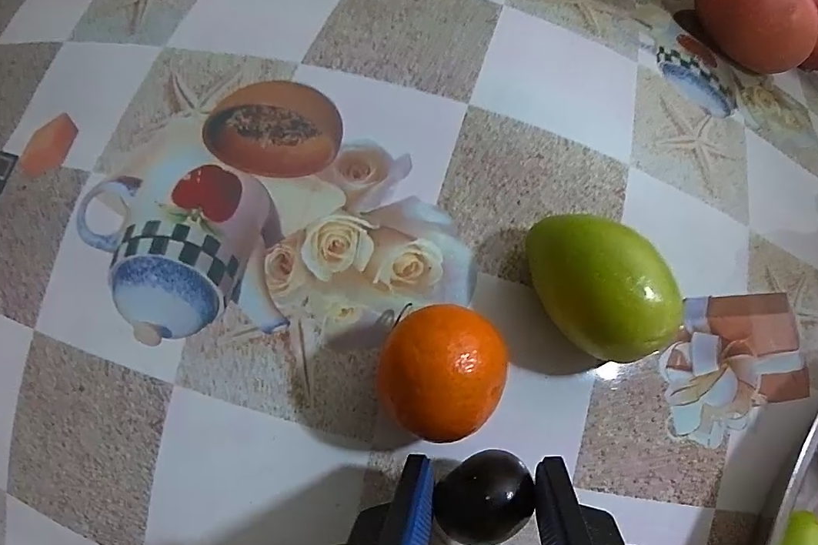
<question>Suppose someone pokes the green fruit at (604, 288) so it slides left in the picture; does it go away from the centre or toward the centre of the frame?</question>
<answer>Toward the centre</answer>
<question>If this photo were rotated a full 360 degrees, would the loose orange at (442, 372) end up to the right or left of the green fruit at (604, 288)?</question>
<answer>Left</answer>
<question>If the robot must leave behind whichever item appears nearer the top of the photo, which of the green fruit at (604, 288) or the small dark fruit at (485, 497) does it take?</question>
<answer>The small dark fruit</answer>
